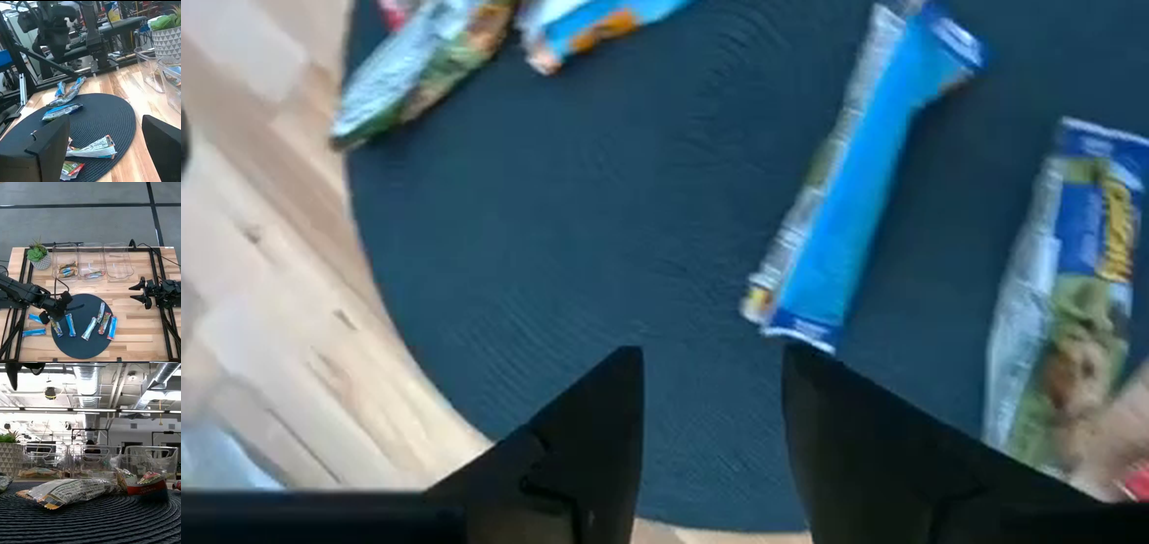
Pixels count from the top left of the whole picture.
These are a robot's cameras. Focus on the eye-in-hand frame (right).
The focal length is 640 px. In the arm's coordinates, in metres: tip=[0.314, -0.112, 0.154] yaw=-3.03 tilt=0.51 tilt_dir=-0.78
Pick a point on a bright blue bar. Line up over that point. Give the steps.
Bright blue bar: at (862, 171)
Where the gripper would land: (813, 327)
Offset right in the image: about 0.020 m
Offset up in the image: about 0.059 m
Image right, in the arm's axes = (cos(yaw), sin(yaw)) = (cos(-3.03), sin(-3.03)) = (-0.994, -0.111)
Image up, in the arm's axes = (-sin(yaw), cos(yaw)) = (0.111, -0.994)
Move = offset right * image right + offset up * image up = 0.020 * (-0.994, -0.111) + 0.059 * (0.111, -0.994) = (-0.013, -0.061) m
Goal = tip + move = (0.314, -0.112) + (-0.013, -0.061) = (0.301, -0.173) m
Length of the move = sqrt((-0.013)^2 + (-0.061)^2) = 0.062 m
Lined up before moving (within 0.02 m)? 0.062 >= 0.02, so no
